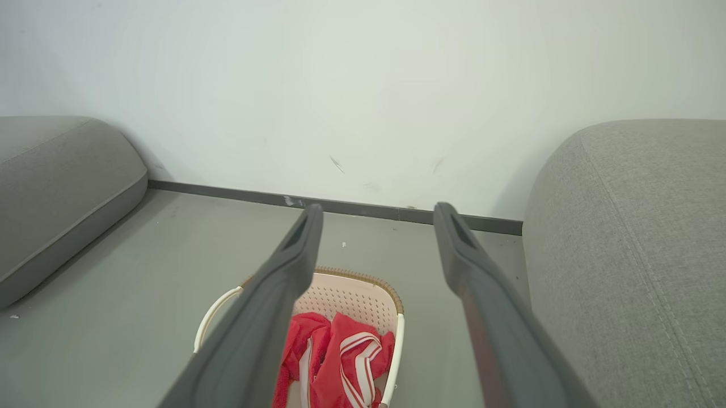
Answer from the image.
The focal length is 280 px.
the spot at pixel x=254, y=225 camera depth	82.5 centimeters.
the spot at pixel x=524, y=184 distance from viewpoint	56.6 centimeters.
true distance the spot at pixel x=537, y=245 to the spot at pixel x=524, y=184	19.8 centimeters.
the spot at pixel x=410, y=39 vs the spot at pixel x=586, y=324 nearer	The spot at pixel x=586, y=324.
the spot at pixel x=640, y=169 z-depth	28.5 centimeters.
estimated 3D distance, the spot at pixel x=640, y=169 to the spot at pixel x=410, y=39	36.3 centimeters.
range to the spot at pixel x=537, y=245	40.9 centimeters.
